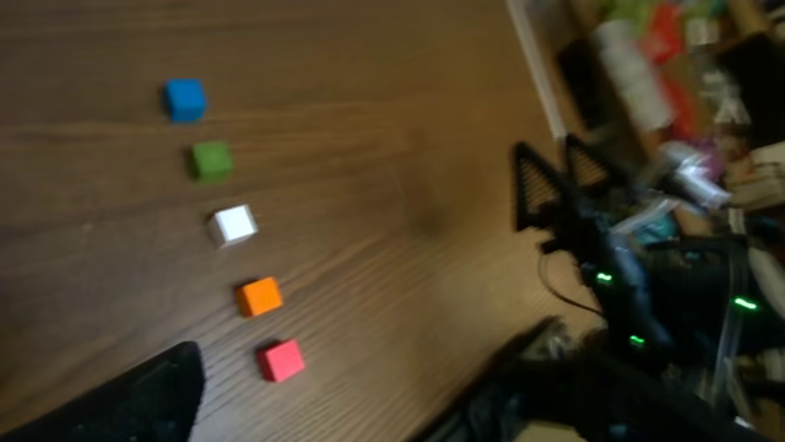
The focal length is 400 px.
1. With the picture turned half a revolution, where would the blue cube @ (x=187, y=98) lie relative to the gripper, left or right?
right
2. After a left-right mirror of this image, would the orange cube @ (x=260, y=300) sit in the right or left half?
right
